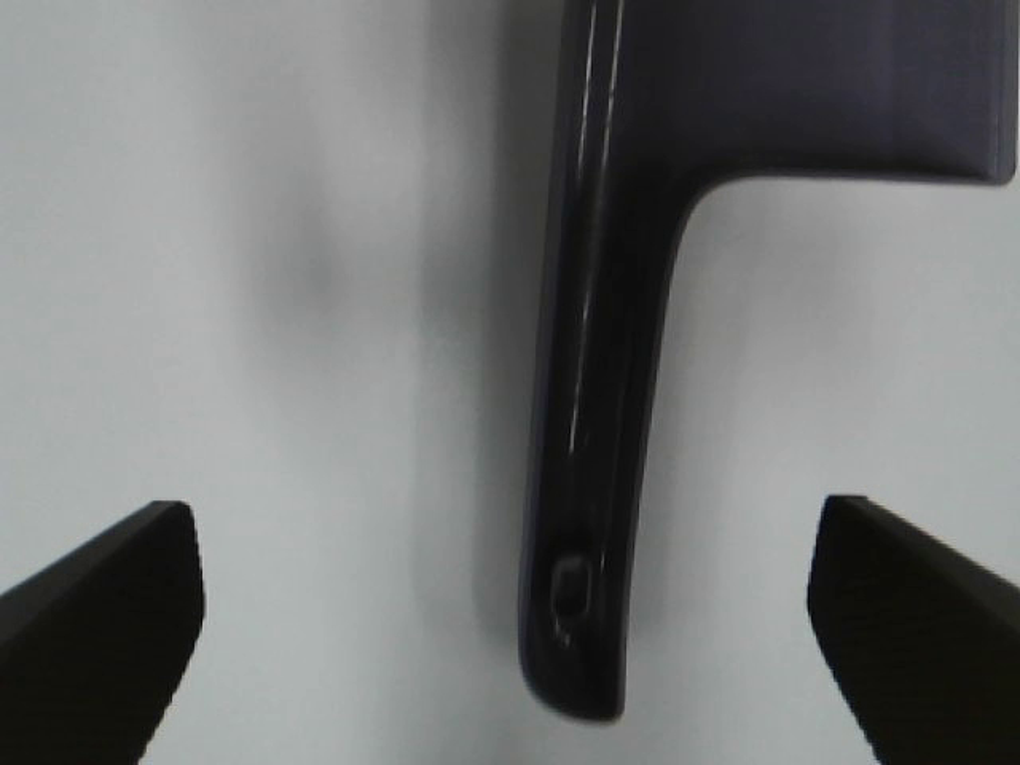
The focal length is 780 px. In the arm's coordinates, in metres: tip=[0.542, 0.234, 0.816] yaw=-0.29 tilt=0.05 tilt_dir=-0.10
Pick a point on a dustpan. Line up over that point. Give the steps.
Dustpan: at (598, 480)
Where the gripper would land: (484, 331)
Offset right in the image ≈ 0.032 m
Offset up in the image ≈ -0.040 m
Image right, in the arm's axes = (cos(yaw), sin(yaw)) = (cos(-0.29), sin(-0.29)) = (0.958, -0.286)
Image up, in the arm's axes = (-sin(yaw), cos(yaw)) = (0.286, 0.958)
Move = offset right · image right + offset up · image up = 0.032 · (0.958, -0.286) + (-0.040) · (0.286, 0.958) = (0.019, -0.047) m
New position = tip + move = (0.542, 0.234) + (0.019, -0.047) = (0.561, 0.187) m
Length of the move = √(0.019² + (-0.047)²) = 0.051 m
Lined up before moving (within 0.02 m)? 0.051 ≥ 0.02, so no
